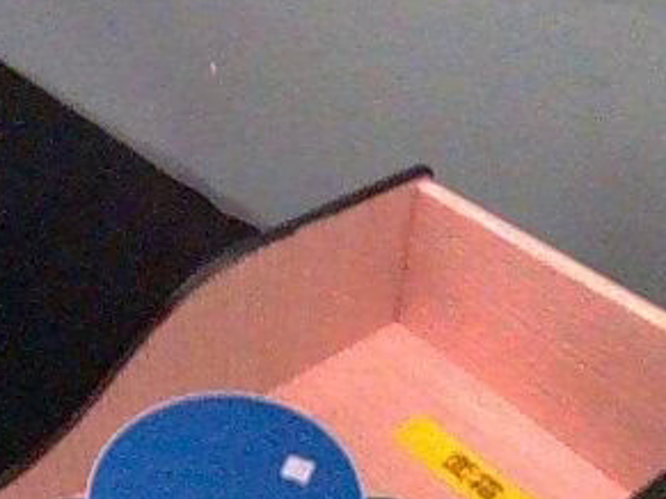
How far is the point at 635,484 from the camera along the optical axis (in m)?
0.250

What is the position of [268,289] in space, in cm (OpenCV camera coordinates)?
(-1.8, 1.1, 24.9)

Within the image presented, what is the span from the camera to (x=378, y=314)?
294 mm

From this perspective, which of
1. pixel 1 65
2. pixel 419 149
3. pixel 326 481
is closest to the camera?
pixel 326 481

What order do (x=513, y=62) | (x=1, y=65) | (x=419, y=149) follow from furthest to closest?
(x=1, y=65) → (x=419, y=149) → (x=513, y=62)

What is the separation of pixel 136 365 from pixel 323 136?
221 millimetres

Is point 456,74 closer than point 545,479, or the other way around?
point 545,479

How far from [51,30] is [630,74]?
0.407 metres

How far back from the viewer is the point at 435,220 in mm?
271

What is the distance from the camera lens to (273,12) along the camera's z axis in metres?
0.417

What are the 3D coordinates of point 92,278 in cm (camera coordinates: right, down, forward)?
(-12.2, 1.5, 44.7)

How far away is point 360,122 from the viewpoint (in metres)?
0.405

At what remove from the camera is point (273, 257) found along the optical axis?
24.4 centimetres

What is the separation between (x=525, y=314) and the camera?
25.8cm

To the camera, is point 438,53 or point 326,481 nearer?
point 326,481

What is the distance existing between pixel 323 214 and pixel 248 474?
0.363ft

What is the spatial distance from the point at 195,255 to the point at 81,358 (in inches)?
3.56

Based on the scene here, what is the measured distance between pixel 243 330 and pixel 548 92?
0.490ft

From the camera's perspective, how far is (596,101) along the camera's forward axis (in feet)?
1.049

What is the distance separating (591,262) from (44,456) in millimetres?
214

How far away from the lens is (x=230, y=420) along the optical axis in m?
0.160

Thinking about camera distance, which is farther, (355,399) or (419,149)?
(419,149)

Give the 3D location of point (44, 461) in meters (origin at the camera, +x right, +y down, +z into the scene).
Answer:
(-0.073, 0.054, 0.221)
